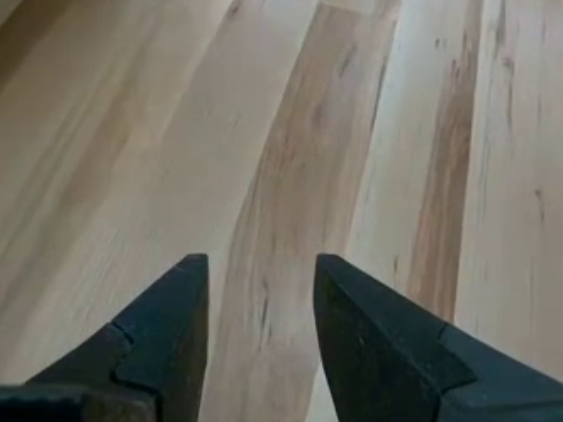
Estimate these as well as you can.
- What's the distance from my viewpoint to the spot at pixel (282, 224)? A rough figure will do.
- Approximately 22 cm.
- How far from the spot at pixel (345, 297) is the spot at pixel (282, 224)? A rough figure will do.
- Approximately 13 cm.
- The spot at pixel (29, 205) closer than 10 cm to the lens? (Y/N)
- N.
